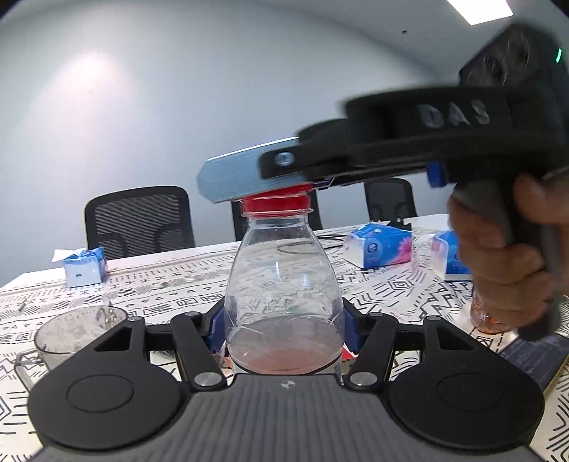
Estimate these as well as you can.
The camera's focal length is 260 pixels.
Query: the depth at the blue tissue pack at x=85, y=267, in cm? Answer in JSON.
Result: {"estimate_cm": 51.9}
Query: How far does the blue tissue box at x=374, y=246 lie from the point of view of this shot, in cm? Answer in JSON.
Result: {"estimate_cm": 55.1}
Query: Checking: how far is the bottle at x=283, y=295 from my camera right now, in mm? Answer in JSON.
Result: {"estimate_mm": 111}
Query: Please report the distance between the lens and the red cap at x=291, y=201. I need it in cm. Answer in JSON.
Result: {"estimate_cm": 11.3}
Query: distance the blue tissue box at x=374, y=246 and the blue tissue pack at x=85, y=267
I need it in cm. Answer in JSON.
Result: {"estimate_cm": 69.9}
